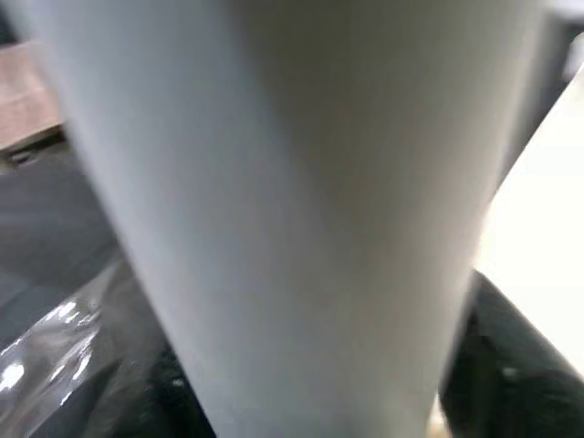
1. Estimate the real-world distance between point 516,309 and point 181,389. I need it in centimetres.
6.1
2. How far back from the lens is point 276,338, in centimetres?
6.3
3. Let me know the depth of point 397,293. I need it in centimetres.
5.9
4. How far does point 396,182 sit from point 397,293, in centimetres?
1.9
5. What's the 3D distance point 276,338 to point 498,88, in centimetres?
5.1
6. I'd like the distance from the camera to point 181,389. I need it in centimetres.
6.1
